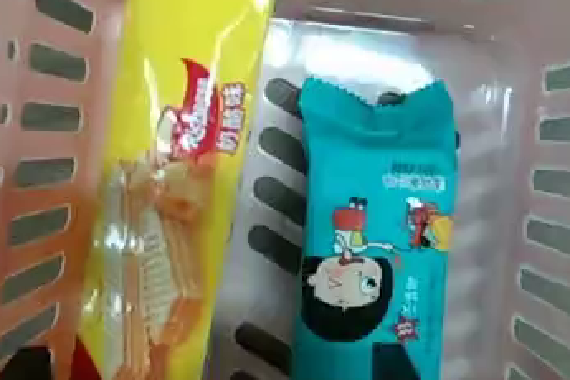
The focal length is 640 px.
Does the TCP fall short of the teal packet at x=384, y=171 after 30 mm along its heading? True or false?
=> True.
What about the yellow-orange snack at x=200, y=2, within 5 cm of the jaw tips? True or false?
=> False.
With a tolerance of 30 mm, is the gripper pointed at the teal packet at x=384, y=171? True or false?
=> False.
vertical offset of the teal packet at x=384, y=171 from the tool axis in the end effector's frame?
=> Up 37 mm.
